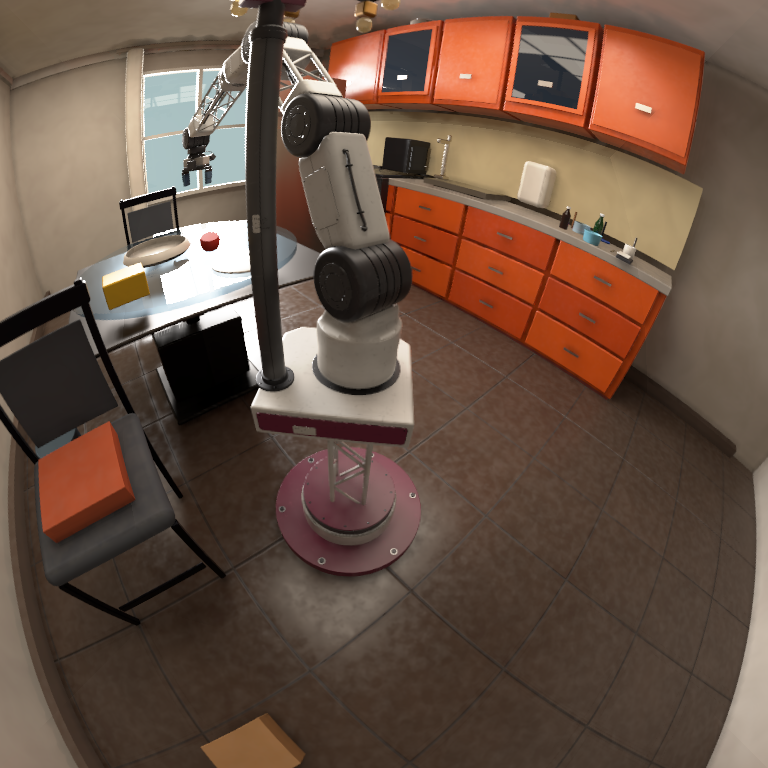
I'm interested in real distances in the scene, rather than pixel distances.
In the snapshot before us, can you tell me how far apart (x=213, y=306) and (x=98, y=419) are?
1.167 meters

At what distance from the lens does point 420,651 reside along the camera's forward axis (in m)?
0.844

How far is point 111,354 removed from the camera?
1770 mm

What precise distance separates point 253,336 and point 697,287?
313.0 centimetres

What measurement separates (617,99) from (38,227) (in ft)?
16.753

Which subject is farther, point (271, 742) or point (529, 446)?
point (529, 446)

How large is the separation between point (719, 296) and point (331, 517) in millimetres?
2761

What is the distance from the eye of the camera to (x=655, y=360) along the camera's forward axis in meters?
2.012

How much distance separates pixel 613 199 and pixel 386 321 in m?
2.163

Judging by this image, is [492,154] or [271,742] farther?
[492,154]

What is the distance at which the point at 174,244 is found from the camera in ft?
4.311

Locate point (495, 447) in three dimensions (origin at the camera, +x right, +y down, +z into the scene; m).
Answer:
(0.547, 0.312, 1.561)

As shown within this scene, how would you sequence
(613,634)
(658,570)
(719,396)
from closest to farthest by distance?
(613,634), (658,570), (719,396)

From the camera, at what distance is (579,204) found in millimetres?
1867

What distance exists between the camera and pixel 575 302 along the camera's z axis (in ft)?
6.073

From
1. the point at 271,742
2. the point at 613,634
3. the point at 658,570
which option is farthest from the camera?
the point at 658,570

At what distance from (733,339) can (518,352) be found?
174.6 cm

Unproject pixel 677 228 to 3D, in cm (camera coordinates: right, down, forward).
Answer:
(190.5, -100.9, 140.6)

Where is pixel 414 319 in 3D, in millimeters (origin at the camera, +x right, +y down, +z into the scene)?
(224, -473, 2417)

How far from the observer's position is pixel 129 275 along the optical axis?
0.837m

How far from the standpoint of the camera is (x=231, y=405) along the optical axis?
158.3 centimetres

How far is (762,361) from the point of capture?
50.08 inches

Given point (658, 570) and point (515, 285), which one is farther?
point (515, 285)
